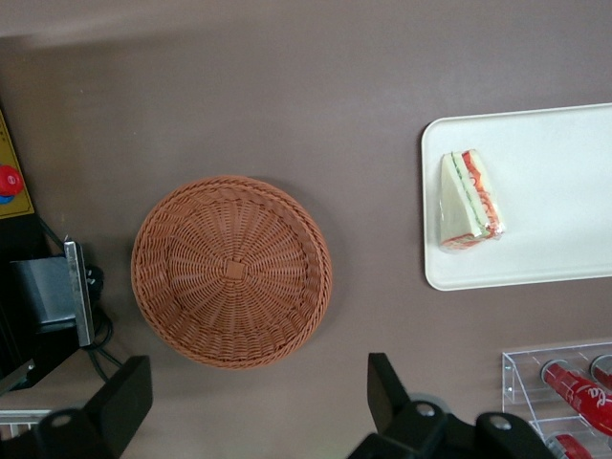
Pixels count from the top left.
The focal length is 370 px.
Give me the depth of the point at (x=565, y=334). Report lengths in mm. About 617 mm from the camera.
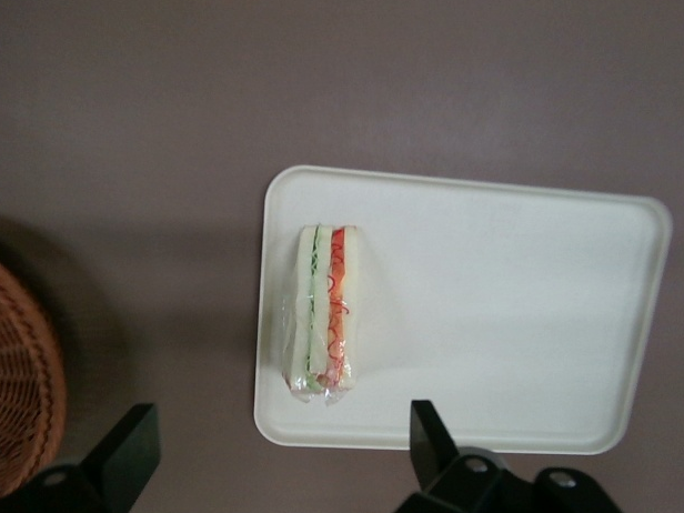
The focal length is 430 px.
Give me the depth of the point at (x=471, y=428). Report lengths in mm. About 429 mm from the camera.
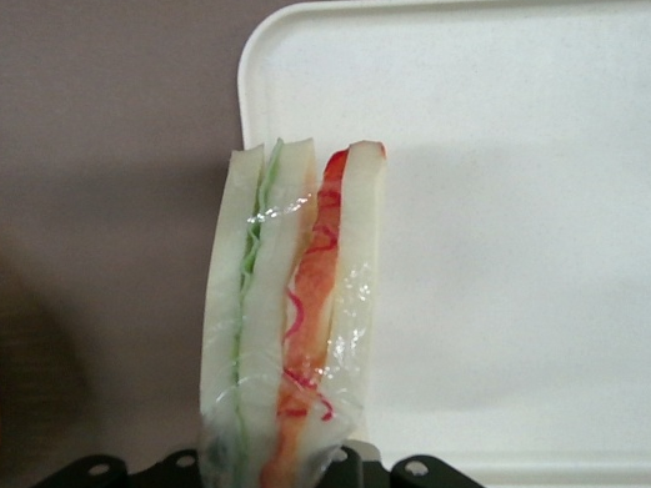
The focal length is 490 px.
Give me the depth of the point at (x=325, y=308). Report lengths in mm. About 118 mm from the camera.
